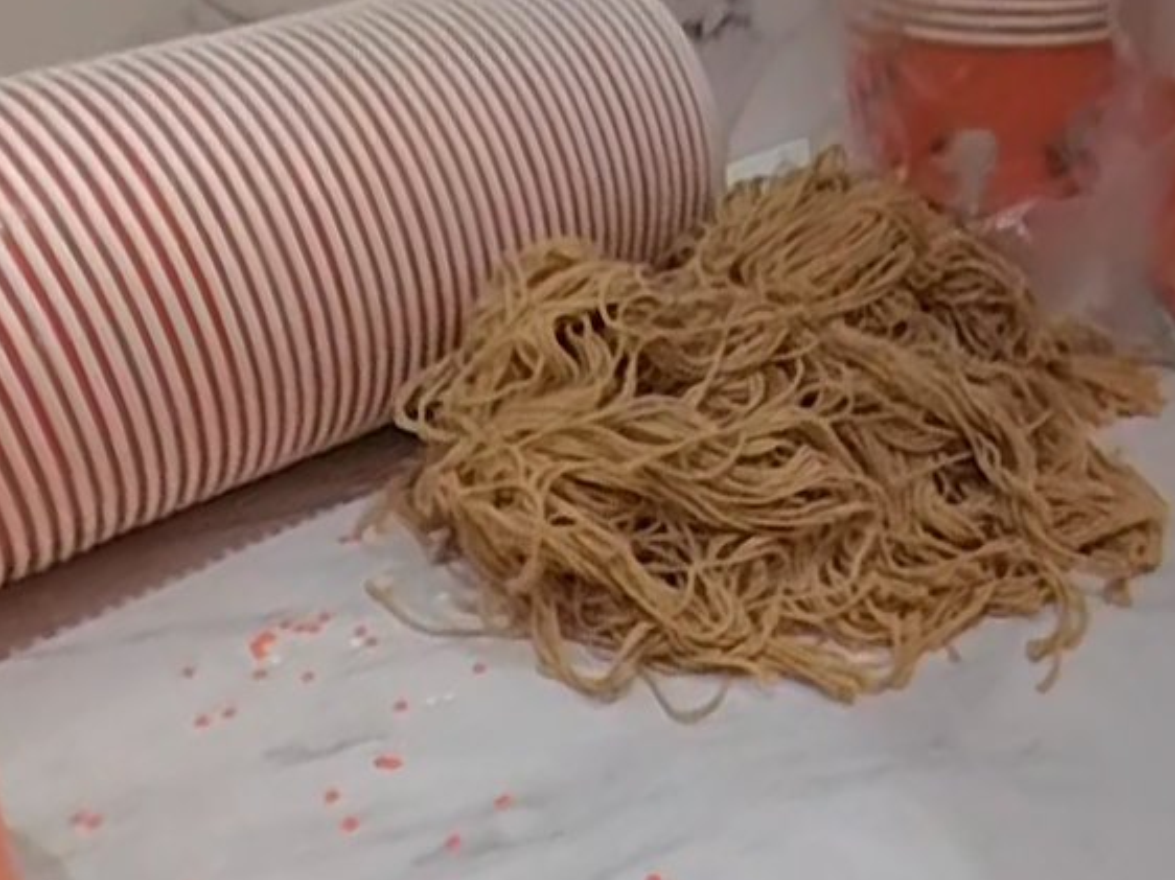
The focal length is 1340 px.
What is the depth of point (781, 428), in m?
0.492
